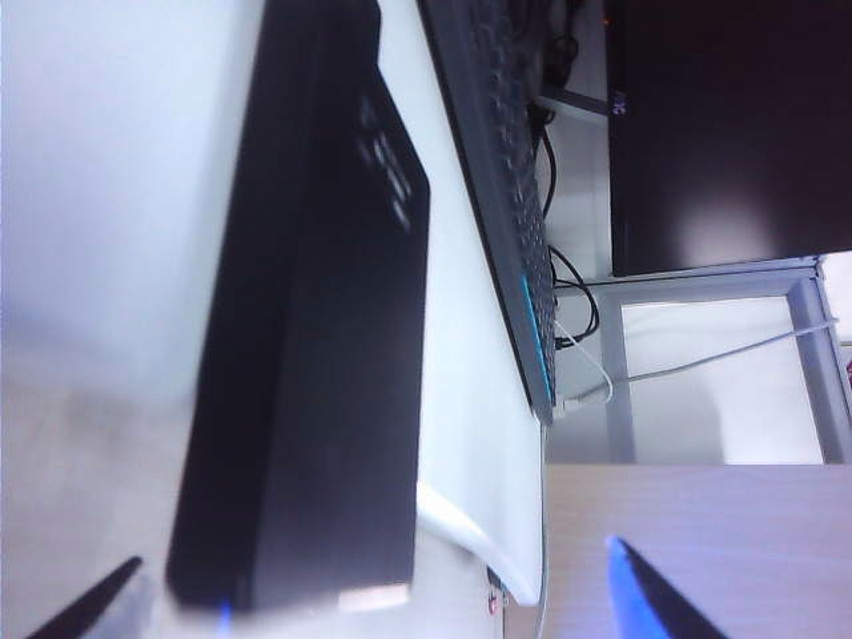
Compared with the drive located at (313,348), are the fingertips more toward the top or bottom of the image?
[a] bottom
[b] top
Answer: a
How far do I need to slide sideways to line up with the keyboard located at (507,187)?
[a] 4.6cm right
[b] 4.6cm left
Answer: a
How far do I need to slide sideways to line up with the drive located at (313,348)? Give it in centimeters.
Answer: 1.2cm left.
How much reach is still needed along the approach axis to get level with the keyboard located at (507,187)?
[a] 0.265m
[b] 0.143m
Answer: a
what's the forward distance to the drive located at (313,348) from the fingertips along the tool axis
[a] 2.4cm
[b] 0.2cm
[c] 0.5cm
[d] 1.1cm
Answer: a
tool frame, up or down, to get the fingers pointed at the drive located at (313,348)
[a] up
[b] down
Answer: a
